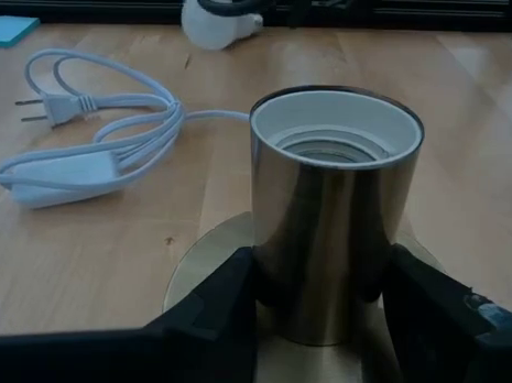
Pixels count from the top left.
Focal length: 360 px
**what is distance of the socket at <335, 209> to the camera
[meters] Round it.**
0.07

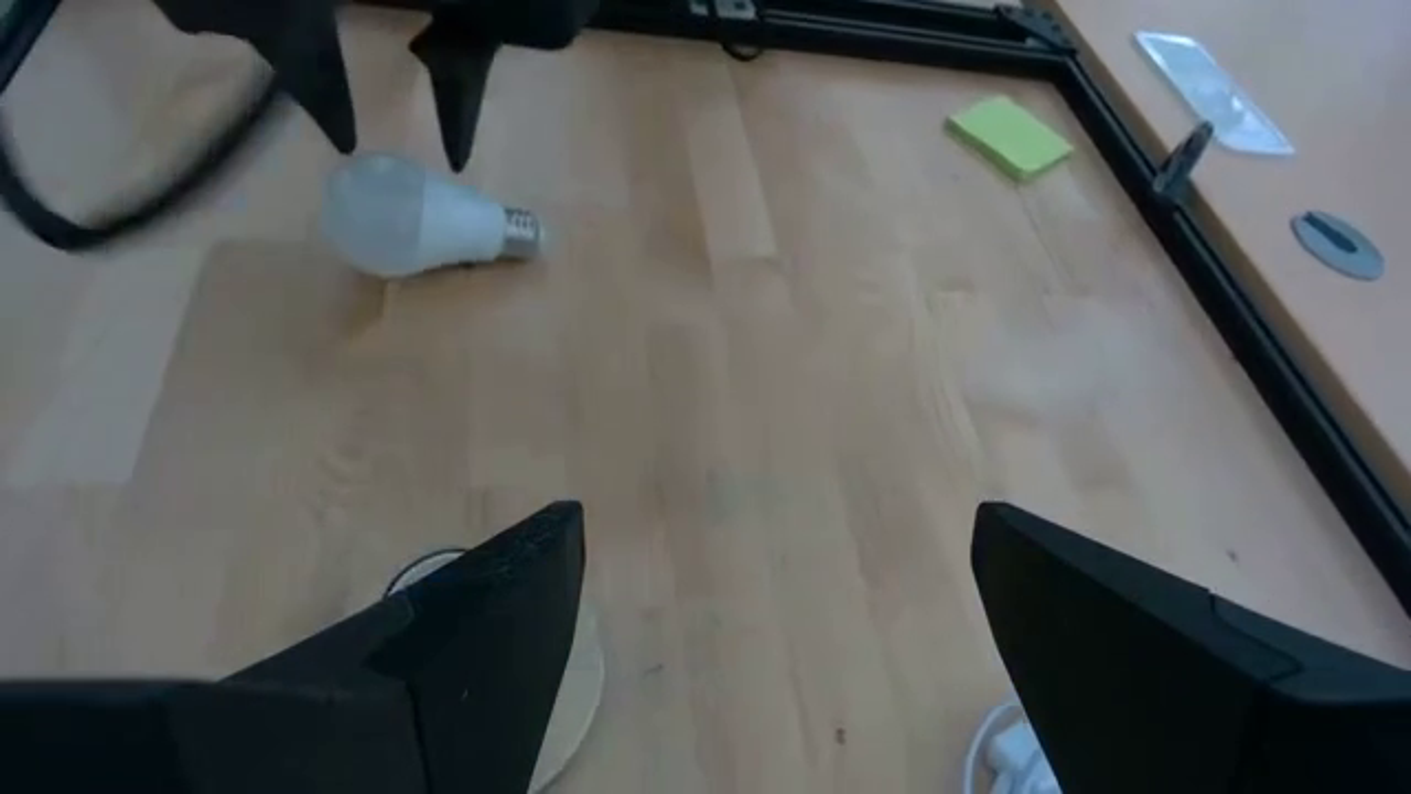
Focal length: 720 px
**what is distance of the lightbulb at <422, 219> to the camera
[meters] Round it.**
0.32

